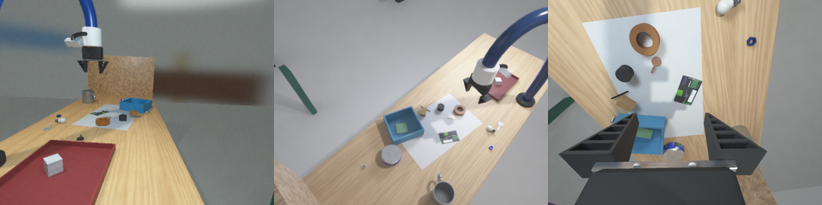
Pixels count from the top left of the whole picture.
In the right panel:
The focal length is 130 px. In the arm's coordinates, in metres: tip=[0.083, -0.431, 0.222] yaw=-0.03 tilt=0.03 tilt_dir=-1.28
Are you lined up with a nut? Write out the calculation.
Nut: pixel (753, 42)
Spot straight below the gripper: (675, 55)
Offset right in the image ≈ 0.167 m
Offset up in the image ≈ 0.030 m
Image right, in the arm's axes = (cos(yaw), sin(yaw)) = (cos(-0.03), sin(-0.03)) = (1.000, -0.030)
Image up, in the arm's axes = (-sin(yaw), cos(yaw)) = (0.030, 1.000)
Move = offset right × image right + offset up × image up = 0.167 × (1.000, -0.030) + 0.030 × (0.030, 1.000) = (0.168, 0.025) m
New position = tip + move = (0.083, -0.431) + (0.168, 0.025) = (0.251, -0.406) m
Distance to move = √(0.168² + 0.025²) = 0.170 m
Lined up (within 0.02 m)? 0.170 ≥ 0.02, so no
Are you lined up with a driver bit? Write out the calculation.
Driver bit: pixel (619, 94)
Spot straight below the gripper: (675, 55)
Offset right in the image ≈ -0.155 m
Offset up in the image ≈ -0.105 m
Image right, in the arm's axes = (cos(yaw), sin(yaw)) = (cos(-0.03), sin(-0.03)) = (1.000, -0.030)
Image up, in the arm's axes = (-sin(yaw), cos(yaw)) = (0.030, 1.000)
Move = offset right × image right + offset up × image up = -0.155 × (1.000, -0.030) + (-0.105) × (0.030, 1.000) = (-0.158, -0.100) m
New position = tip + move = (0.083, -0.431) + (-0.158, -0.100) = (-0.075, -0.531) m
Distance to move = √((-0.158)² + (-0.100)²) = 0.187 m
Lined up (within 0.02 m)? 0.187 ≥ 0.02, so no
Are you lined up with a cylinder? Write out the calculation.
Cylinder: pixel (624, 73)
Spot straight below the gripper: (675, 55)
Offset right in the image ≈ -0.116 m
Offset up in the image ≈ -0.033 m
Image right, in the arm's axes = (cos(yaw), sin(yaw)) = (cos(-0.03), sin(-0.03)) = (1.000, -0.030)
Image up, in the arm's axes = (-sin(yaw), cos(yaw)) = (0.030, 1.000)
Move = offset right × image right + offset up × image up = -0.116 × (1.000, -0.030) + (-0.033) × (0.030, 1.000) = (-0.117, -0.030) m
New position = tip + move = (0.083, -0.431) + (-0.117, -0.030) = (-0.034, -0.461) m
Distance to move = √((-0.117)² + (-0.030)²) = 0.121 m
Lined up (within 0.02 m)? 0.121 ≥ 0.02, so no
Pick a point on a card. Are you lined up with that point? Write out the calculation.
Card: pixel (688, 90)
Spot straight below the gripper: (675, 55)
Offset right in the image ≈ 0.029 m
Offset up in the image ≈ -0.092 m
Image right, in the arm's axes = (cos(yaw), sin(yaw)) = (cos(-0.03), sin(-0.03)) = (1.000, -0.030)
Image up, in the arm's axes = (-sin(yaw), cos(yaw)) = (0.030, 1.000)
Move = offset right × image right + offset up × image up = 0.029 × (1.000, -0.030) + (-0.092) × (0.030, 1.000) = (0.026, -0.093) m
New position = tip + move = (0.083, -0.431) + (0.026, -0.093) = (0.109, -0.524) m
Distance to move = √(0.026² + (-0.093)²) = 0.097 m
Lined up (within 0.02 m)? 0.097 ≥ 0.02, so no
